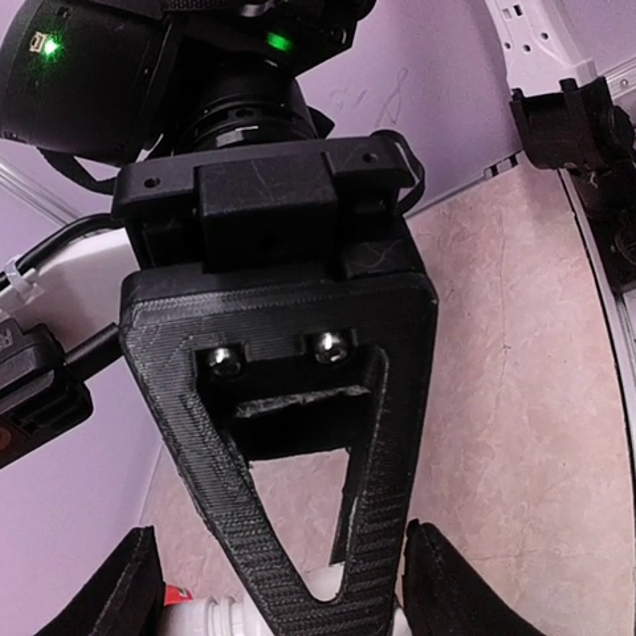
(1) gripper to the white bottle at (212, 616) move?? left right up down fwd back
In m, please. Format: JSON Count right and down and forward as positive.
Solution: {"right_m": -0.014, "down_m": 0.003, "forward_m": -0.016}
